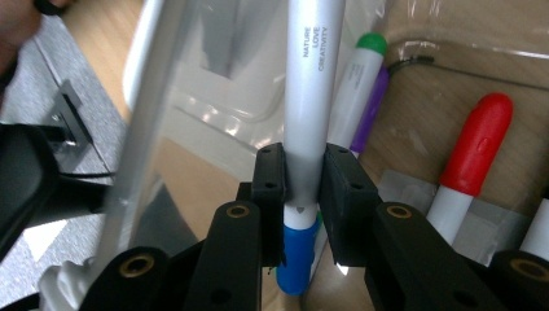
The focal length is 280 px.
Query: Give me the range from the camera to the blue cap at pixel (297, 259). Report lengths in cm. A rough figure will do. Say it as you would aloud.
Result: twelve centimetres
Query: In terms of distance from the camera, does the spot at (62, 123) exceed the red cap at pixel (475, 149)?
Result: yes
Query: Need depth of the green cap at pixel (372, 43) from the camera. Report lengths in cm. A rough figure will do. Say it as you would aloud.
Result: thirteen centimetres
